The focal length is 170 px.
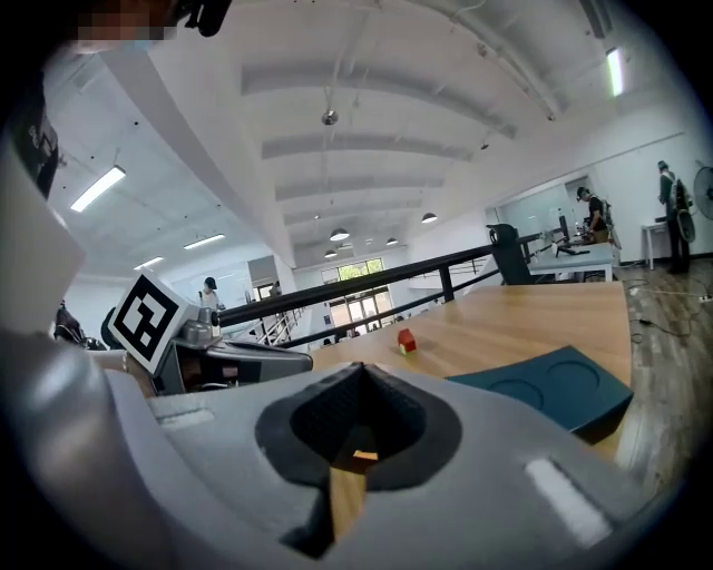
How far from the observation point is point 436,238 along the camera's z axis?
622.0cm

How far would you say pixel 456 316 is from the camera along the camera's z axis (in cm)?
65.5

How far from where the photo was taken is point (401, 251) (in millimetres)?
7313

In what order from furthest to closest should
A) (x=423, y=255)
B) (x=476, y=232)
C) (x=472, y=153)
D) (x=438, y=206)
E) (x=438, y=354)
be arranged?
1. (x=423, y=255)
2. (x=438, y=206)
3. (x=476, y=232)
4. (x=472, y=153)
5. (x=438, y=354)

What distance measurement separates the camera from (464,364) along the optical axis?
34.5 centimetres

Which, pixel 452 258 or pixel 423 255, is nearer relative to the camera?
pixel 452 258

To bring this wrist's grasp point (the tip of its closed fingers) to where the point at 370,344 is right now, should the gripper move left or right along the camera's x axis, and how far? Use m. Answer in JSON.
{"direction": "right", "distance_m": 0.051}

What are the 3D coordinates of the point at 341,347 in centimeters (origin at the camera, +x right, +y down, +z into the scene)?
(-7.4, 27.9, 67.0)

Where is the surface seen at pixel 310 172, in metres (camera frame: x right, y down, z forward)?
(-1.154, -2.573, 3.474)

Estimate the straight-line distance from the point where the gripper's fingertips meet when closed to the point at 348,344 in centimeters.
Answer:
62.4

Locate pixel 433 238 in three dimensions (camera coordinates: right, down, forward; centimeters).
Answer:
(299.4, -169.8, 631.5)

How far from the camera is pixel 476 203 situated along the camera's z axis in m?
4.635

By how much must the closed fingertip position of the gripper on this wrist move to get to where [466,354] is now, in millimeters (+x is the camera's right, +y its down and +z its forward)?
(290, 142, 275)

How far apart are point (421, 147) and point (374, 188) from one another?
1784 millimetres

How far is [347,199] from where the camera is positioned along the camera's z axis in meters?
4.919

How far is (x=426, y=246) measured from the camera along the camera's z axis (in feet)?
21.642

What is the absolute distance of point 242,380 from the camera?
0.354 ft

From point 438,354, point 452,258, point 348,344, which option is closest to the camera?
point 438,354

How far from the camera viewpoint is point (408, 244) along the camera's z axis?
745.1 cm

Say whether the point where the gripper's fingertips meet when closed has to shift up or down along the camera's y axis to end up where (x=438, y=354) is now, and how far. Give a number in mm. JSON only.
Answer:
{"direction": "down", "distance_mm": 156}

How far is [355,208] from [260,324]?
4838mm

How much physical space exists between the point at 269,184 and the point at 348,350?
13.311ft

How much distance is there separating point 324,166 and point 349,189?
113.3 centimetres

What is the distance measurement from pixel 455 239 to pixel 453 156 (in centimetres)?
283.2

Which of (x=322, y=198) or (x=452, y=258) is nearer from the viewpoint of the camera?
(x=452, y=258)

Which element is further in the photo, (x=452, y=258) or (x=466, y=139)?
(x=466, y=139)

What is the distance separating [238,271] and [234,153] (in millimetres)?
4247
